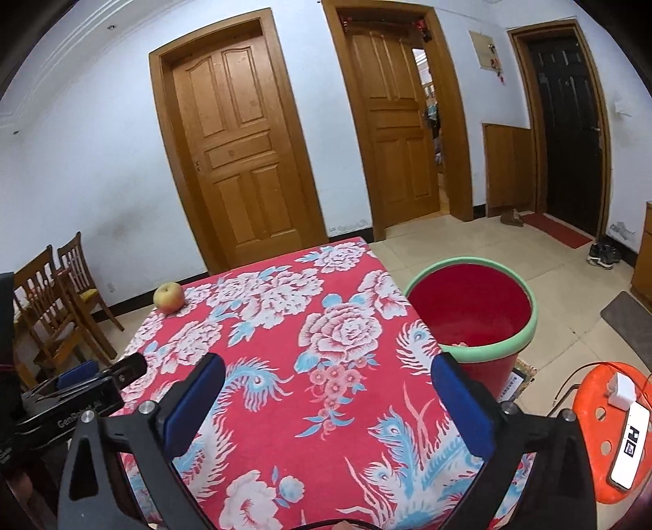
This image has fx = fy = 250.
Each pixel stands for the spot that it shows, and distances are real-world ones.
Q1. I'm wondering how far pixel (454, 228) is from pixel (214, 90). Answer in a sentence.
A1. Measured in 3D, the distance from pixel (214, 90) to pixel (454, 228) is 7.3 ft.

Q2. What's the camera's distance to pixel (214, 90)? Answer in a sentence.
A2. The depth of pixel (214, 90) is 4.4 ft.

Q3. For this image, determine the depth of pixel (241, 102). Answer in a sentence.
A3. As far as I can tell, pixel (241, 102) is 4.7 ft from the camera.

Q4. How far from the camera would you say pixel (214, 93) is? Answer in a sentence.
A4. In camera coordinates, pixel (214, 93) has a depth of 4.5 ft.

